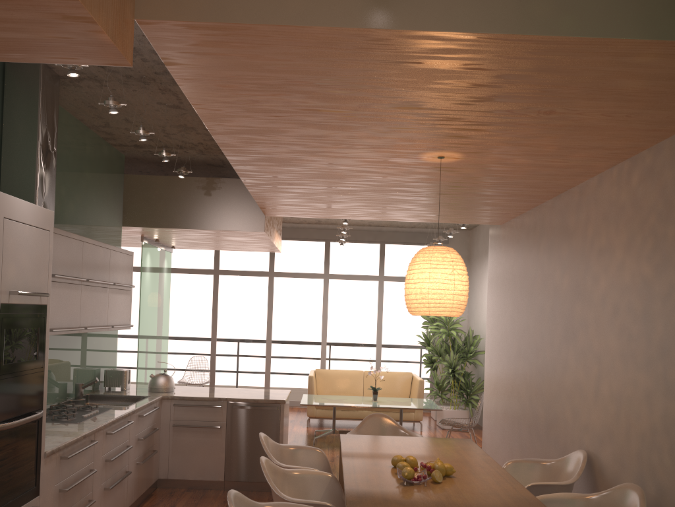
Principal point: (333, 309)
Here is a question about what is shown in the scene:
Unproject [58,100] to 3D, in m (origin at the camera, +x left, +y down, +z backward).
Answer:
(1.99, -1.51, -4.21)

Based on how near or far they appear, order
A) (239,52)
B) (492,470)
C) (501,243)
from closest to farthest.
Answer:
(239,52) < (492,470) < (501,243)

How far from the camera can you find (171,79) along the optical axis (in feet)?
13.8

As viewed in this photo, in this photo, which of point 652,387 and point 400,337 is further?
point 400,337

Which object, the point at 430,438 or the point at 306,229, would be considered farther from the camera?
the point at 306,229

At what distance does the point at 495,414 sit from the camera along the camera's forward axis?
633 centimetres

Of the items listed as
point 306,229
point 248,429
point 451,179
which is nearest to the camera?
point 451,179

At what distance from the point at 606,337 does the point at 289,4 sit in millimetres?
2924

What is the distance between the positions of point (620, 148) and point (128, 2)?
2.79 meters

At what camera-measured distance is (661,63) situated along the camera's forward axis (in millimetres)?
2316

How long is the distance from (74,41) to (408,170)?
2630 mm

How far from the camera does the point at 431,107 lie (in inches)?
114

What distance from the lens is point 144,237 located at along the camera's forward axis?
720 centimetres

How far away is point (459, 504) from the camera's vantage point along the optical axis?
2.95 m

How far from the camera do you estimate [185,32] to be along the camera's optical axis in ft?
7.22

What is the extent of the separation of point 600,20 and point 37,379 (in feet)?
10.4

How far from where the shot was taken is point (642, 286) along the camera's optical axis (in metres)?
3.44

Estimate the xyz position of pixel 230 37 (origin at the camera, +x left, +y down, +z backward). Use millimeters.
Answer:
(393, -1043, -2229)

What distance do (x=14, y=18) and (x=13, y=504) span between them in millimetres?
2364

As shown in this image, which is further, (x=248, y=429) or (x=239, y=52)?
(x=248, y=429)

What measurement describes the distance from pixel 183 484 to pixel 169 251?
381 cm

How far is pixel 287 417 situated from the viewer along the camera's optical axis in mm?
6209

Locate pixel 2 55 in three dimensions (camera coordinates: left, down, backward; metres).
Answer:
(1.17, -0.90, -2.06)
